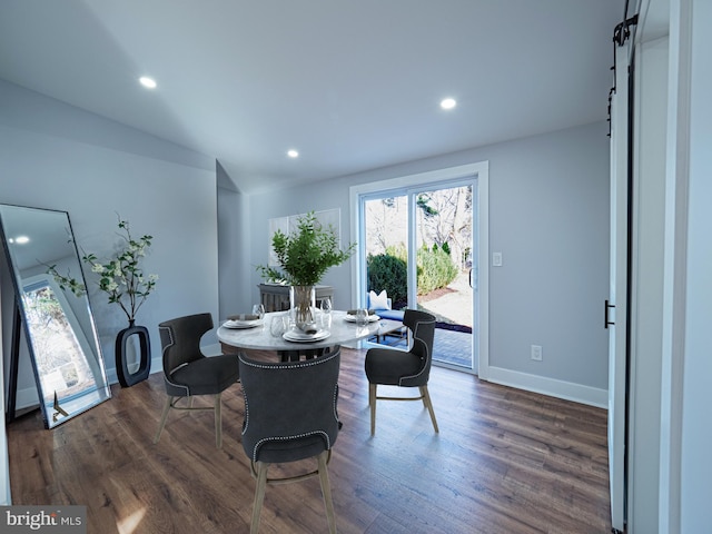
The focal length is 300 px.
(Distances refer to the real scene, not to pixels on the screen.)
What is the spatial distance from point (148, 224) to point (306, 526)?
3.29 m

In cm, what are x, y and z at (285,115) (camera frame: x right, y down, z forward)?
(-62, -133, 264)

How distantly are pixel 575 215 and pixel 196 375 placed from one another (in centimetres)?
333

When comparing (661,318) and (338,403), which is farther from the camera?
(338,403)

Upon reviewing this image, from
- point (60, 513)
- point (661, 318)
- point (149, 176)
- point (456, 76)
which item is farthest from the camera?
point (149, 176)

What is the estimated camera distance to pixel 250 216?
548 cm

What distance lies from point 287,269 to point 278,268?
3224mm

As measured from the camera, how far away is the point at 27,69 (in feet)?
7.27

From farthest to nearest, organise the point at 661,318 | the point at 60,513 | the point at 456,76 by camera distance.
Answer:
the point at 456,76 → the point at 60,513 → the point at 661,318

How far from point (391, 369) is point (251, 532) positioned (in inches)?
46.3

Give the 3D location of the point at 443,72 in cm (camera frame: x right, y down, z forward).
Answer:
(58, -129, 200)

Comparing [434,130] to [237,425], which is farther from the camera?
[434,130]

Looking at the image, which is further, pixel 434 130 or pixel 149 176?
pixel 149 176

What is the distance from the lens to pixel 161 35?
176 cm

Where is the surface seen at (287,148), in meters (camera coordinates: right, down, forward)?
(-0.76, -1.32, 3.36)

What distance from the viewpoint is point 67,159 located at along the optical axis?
9.09 ft

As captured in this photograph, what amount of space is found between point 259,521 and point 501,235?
296 centimetres

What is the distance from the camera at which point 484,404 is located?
104 inches

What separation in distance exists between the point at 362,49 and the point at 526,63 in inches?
40.9

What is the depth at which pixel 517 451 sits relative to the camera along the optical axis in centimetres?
201

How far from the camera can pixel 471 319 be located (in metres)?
3.41

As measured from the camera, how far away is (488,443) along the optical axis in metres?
2.09

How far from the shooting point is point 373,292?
13.7 feet
